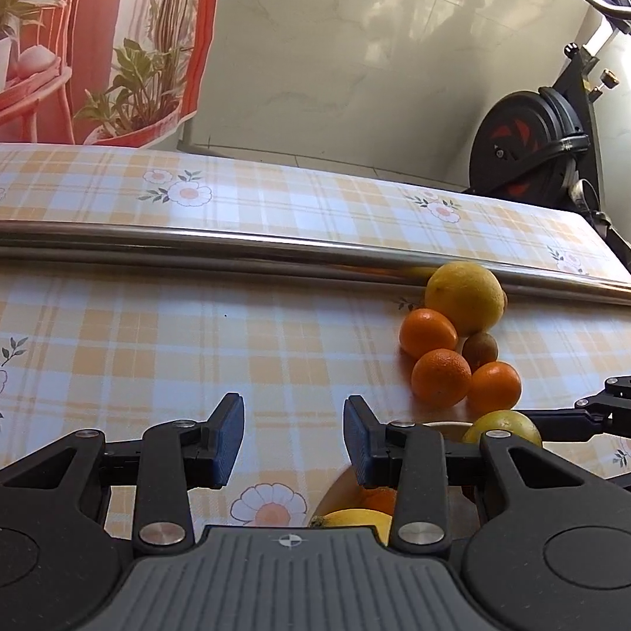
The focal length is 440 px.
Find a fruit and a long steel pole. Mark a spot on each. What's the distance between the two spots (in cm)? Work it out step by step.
Fruit: pixel (424, 329), depth ≈ 27.6 cm
Long steel pole: pixel (36, 241), depth ≈ 25.8 cm
Gap in the image plane ≈ 26.4 cm
Depth gap = 27.6 − 25.8 = 1.8 cm
Distance = √(gap in the image plane² + depth gap²) = √(26.4² + 1.8²) = 26.5 cm
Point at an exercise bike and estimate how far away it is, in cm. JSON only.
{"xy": [535, 146], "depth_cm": 108.1}
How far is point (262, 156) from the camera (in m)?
1.40
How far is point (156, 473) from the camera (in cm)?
7.8
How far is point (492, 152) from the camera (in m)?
1.26
